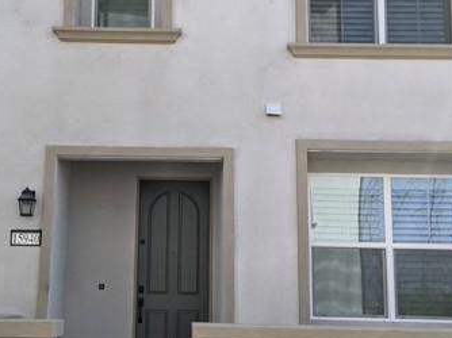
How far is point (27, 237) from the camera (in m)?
7.323
